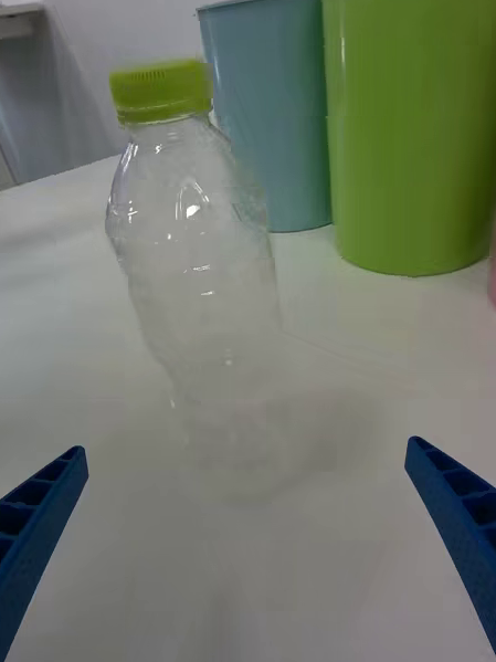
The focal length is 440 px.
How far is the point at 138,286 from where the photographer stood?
15.3 cm

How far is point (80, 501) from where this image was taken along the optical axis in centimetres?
24.4

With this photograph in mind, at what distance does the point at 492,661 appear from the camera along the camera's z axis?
16.4 cm

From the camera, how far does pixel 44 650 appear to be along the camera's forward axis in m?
0.186

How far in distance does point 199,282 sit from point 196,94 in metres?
0.059

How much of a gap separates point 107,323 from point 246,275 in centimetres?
26.3

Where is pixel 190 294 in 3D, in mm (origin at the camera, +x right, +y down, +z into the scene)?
(-20, -13, 152)

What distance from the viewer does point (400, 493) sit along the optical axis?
0.733 ft

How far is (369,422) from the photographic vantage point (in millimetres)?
263

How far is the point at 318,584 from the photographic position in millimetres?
194

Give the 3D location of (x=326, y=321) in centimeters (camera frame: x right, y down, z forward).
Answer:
(6.3, -0.8, 35.0)

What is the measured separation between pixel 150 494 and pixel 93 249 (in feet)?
1.213

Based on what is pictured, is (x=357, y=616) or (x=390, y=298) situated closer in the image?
(x=357, y=616)

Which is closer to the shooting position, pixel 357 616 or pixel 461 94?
pixel 357 616

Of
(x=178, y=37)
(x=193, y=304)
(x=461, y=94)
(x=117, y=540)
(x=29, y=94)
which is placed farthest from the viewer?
(x=29, y=94)

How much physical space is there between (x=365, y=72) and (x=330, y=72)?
4.0 cm

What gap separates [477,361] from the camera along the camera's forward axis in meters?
0.291

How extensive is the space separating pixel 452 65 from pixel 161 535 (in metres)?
0.340

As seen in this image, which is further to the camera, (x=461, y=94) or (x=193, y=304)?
(x=461, y=94)

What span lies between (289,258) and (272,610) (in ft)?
1.059

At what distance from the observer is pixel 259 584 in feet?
0.645

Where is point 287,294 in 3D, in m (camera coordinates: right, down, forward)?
(0.035, -0.032, 0.388)

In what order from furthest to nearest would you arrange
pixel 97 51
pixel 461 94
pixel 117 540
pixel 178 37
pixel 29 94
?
pixel 29 94 → pixel 97 51 → pixel 178 37 → pixel 461 94 → pixel 117 540
